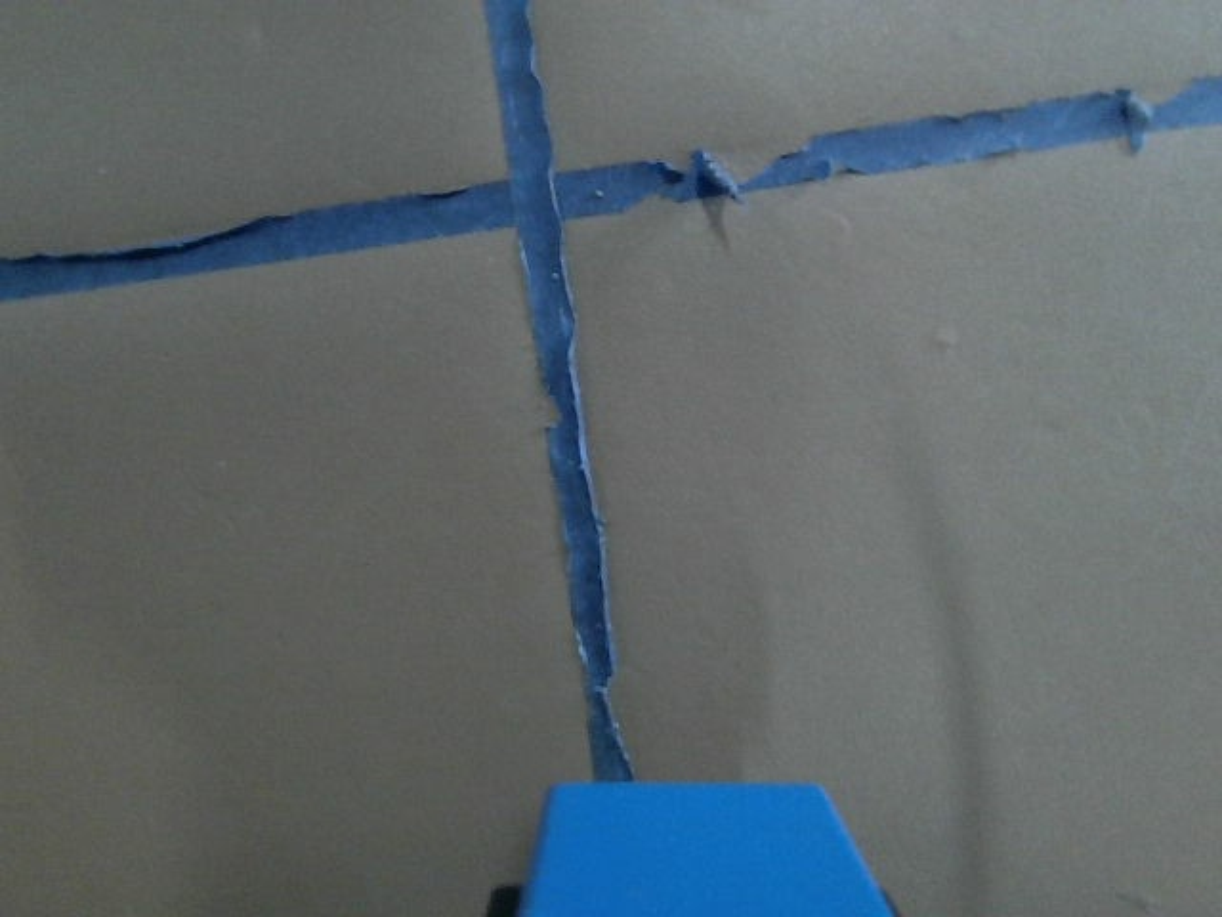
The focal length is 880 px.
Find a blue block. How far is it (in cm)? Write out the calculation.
Pixel: (625, 849)
Endpoints: (537, 850), (854, 850)
Apparent size = 854 - 537 = 317 px
True size: about 5.0 cm
Distance = focal length * true size / apparent size = 880 * 5.0 / 317 = 13.9 cm
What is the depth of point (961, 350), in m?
0.186
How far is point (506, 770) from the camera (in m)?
0.191
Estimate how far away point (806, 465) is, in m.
0.187
